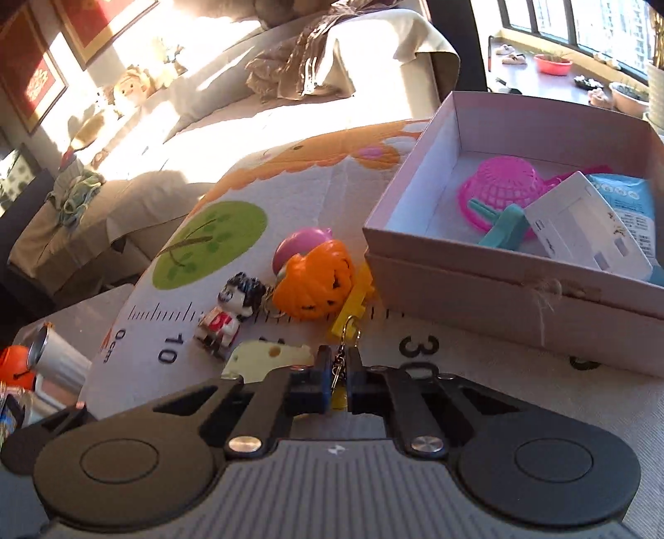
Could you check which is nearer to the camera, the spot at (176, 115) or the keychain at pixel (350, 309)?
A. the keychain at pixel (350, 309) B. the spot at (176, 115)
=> A
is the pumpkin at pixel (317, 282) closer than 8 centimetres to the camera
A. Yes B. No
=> B
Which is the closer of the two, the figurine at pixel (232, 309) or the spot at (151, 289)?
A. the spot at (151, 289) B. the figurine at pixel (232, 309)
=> B
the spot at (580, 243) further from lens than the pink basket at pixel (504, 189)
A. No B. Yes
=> A
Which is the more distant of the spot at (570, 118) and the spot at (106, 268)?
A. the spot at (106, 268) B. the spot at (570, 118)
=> A
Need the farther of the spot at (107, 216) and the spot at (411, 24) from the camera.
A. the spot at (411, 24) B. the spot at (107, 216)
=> B
